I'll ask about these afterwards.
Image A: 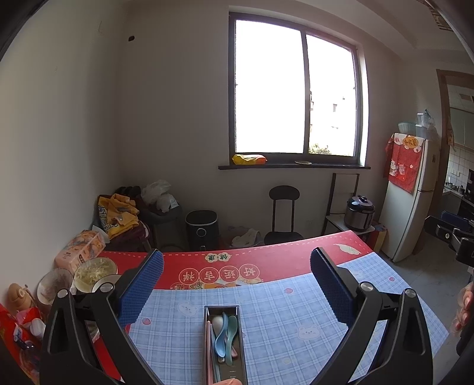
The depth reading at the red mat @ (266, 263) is 0.656m.
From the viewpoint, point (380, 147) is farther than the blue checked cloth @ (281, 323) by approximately 1.066m.
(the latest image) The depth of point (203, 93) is 1.130m.
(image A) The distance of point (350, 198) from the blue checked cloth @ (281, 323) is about 1.369m.
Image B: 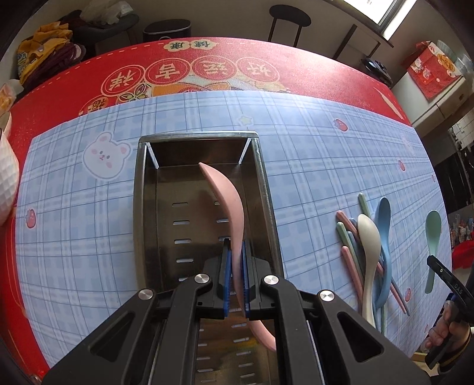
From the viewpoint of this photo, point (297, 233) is 0.165m away.
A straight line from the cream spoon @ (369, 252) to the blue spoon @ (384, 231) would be 0.052m long.
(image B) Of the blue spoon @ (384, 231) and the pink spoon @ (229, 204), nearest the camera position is the pink spoon.
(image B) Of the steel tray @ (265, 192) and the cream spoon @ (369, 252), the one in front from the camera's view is the steel tray.
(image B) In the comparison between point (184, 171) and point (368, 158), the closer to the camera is point (184, 171).
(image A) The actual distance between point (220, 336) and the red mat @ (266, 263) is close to 0.353m.
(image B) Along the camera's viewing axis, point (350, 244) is 0.165m out.
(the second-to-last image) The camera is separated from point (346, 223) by 1.408m.
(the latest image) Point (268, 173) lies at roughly 0.180m from the camera.
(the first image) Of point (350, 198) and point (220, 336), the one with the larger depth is point (350, 198).
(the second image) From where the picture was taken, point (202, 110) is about 0.192m away.
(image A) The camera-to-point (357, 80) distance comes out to 1.307m.
